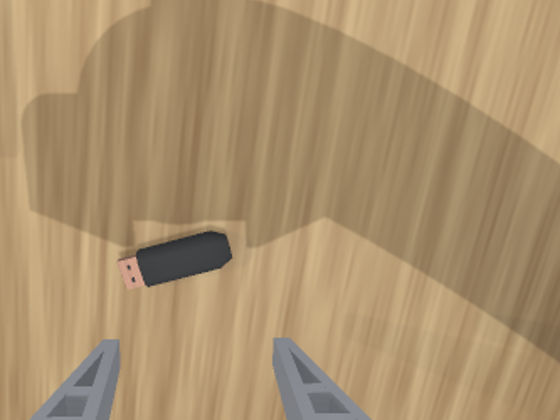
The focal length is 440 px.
Input: How far away does the plug located at (175, 259) sit from the point where this was shot (inches)?
Output: 7.2
Input: How far away does the point at (229, 343) sit from the point where this was shot (inches)?
Output: 8.3
Input: How far away does the point at (402, 147) sit from the point where this was shot (inches)?
Output: 7.7
